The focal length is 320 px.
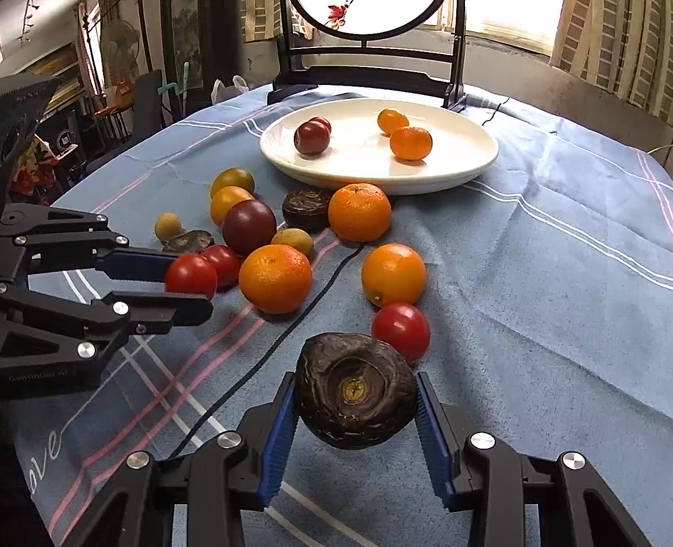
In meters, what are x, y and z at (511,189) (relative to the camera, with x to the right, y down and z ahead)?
(0.174, -0.088, 0.278)

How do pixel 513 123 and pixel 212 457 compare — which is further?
pixel 513 123

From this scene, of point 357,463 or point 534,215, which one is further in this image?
point 534,215

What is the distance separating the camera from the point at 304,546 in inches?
3.66

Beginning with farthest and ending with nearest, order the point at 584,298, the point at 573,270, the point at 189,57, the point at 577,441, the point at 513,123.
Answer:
the point at 189,57 > the point at 513,123 > the point at 573,270 > the point at 584,298 > the point at 577,441

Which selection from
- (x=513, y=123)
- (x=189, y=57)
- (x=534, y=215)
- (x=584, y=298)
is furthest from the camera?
(x=189, y=57)

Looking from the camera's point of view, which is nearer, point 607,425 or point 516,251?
point 607,425

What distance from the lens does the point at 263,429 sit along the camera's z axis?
8.3cm

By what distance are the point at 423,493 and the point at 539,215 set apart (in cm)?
25.9

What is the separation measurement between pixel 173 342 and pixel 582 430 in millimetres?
241

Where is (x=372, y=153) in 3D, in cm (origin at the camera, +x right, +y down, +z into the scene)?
(3.8, -13.3, 33.0)

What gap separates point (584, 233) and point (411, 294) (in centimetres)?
21.0

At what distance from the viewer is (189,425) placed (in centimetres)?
13.5

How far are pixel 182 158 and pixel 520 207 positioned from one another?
403 millimetres

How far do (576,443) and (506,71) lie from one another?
3.907ft

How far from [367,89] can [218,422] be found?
626mm

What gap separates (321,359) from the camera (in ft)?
0.360

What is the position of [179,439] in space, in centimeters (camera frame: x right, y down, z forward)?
(-8.1, 8.1, 12.9)

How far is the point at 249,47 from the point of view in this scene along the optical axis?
4.489 ft

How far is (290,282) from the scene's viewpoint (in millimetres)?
172

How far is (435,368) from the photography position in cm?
15.4

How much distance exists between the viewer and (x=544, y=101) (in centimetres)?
82.0

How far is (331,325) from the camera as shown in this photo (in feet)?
0.595
